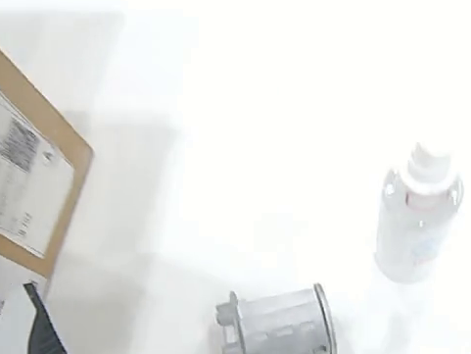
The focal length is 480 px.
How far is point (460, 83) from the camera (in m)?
0.35
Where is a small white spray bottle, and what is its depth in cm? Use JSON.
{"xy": [415, 218], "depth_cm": 23.1}
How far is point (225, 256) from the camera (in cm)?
33.0
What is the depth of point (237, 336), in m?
0.27
